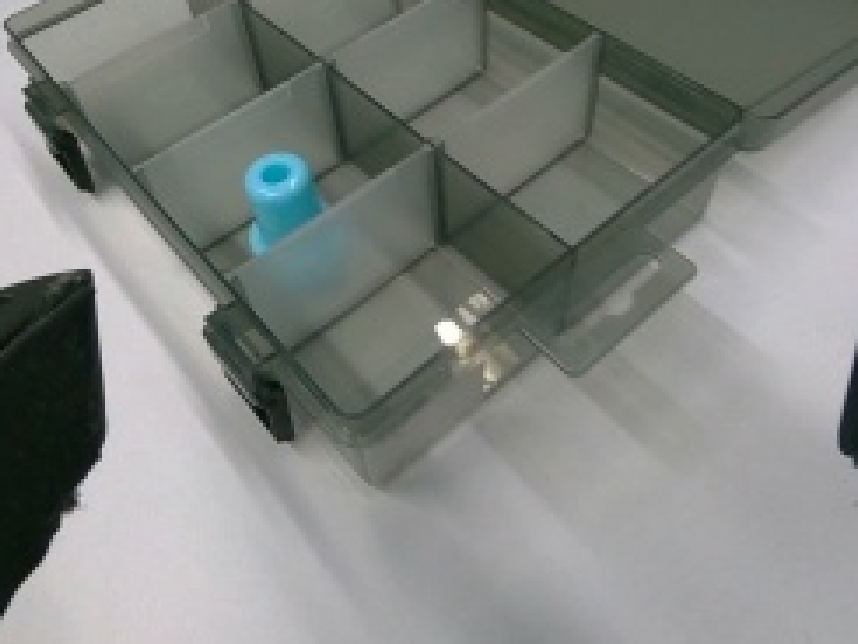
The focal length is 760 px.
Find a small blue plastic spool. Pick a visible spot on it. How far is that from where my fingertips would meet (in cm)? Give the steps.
Where the fingertips would meet: at (454, 282), depth: about 11.2 cm
Small blue plastic spool: at (278, 183), depth: about 20.6 cm
Ahead = object depth - fingertip depth = 20.6 - 11.2 = 9.4 cm
Right of the fingertips: about -4.0 cm
Down from the fingertips: about -2.1 cm
Straight-line distance = sqrt(ahead^2 + right^2 + down^2) = sqrt(9.4^2 + (-4.0)^2 + (-2.1)^2) = 10.4 cm
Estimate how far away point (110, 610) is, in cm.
17.2
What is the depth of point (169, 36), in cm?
24.1
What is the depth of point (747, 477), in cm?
17.6
